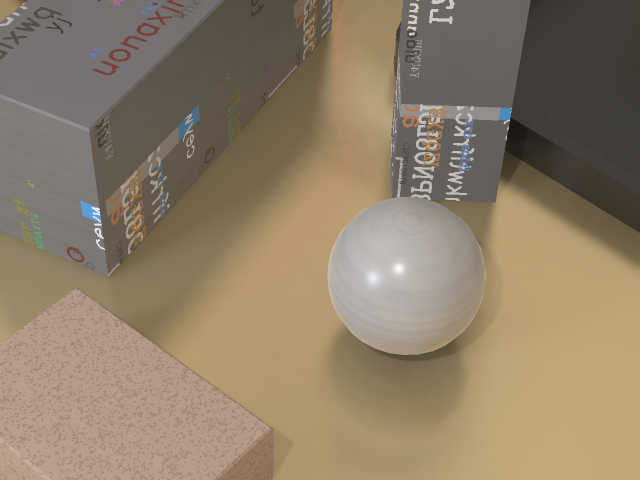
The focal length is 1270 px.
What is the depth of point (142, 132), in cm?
47.2
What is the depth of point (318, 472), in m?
0.429
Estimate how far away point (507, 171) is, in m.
0.540
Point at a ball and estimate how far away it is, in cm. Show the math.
Pixel: (406, 276)
Edges: (328, 276), (485, 276)
Size in the image = 485 - 328 = 157 px
Real size: about 5.5 cm
Distance = focal length * real size / size in the image = 1270 * 5.5 / 157 = 44.5 cm
